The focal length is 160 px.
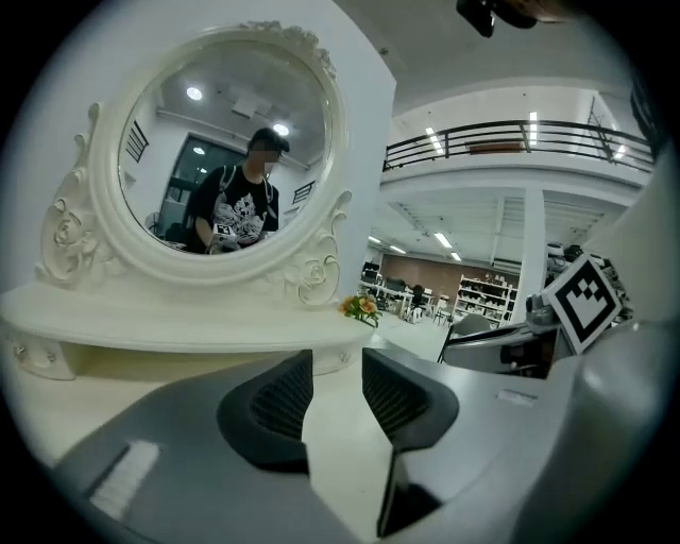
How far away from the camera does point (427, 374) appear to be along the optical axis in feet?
0.202

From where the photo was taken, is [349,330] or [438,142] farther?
[438,142]

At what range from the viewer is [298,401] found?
77 millimetres

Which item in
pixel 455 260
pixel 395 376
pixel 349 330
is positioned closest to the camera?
pixel 395 376

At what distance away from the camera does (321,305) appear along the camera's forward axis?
0.400 metres

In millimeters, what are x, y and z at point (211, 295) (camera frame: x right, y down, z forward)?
(-227, 43, 237)

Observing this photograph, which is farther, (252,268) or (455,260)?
(455,260)

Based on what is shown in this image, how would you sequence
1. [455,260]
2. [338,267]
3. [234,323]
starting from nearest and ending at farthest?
[234,323], [338,267], [455,260]

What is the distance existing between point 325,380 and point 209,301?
0.841ft

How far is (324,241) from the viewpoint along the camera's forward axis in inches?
14.62

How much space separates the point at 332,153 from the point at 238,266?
342 millimetres

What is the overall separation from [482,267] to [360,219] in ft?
21.218

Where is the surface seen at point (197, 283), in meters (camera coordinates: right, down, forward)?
(-0.235, 0.019, 0.210)

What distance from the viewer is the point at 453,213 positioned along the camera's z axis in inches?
116.47

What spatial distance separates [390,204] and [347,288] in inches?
126.17

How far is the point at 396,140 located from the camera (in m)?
2.812

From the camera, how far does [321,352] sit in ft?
0.898

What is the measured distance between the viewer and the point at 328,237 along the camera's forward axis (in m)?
0.374

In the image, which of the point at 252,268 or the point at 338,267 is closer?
the point at 252,268

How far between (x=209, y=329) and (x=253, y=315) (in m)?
0.095

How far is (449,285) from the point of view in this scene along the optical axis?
5.017 meters

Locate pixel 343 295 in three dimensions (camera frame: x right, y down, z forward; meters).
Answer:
(0.009, 0.077, 0.503)

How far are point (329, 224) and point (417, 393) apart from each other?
1.197 ft
